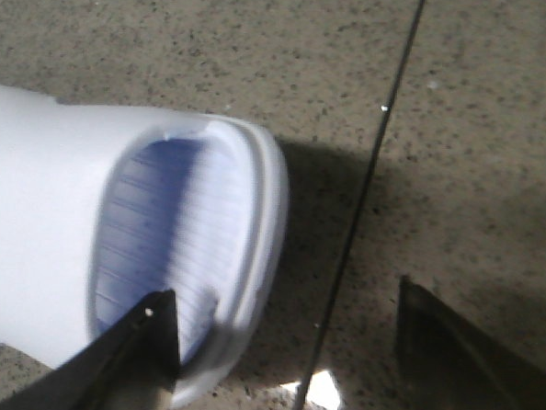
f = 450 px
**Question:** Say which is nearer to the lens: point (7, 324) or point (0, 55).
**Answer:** Point (7, 324).

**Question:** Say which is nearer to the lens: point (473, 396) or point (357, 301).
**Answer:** Point (473, 396).

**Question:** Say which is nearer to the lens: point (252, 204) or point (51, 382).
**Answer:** Point (51, 382).

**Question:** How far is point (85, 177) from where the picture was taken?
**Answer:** Its depth is about 11.9 cm.

